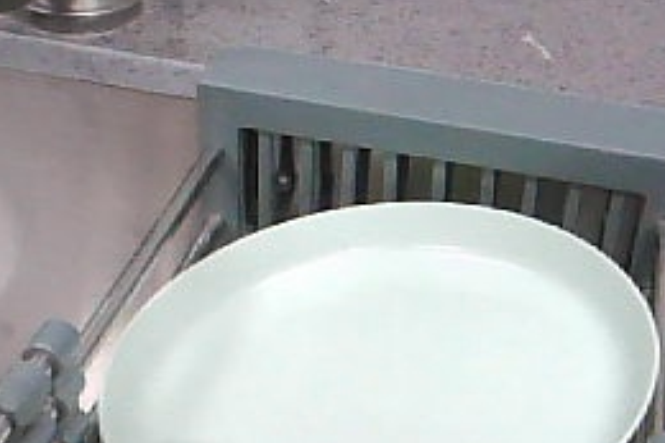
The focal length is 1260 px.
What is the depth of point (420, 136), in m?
0.484
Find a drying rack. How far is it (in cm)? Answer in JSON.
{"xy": [448, 147], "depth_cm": 48.4}
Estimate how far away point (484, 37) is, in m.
0.547
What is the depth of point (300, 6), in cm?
55.7
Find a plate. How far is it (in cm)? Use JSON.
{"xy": [384, 367], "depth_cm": 44.1}
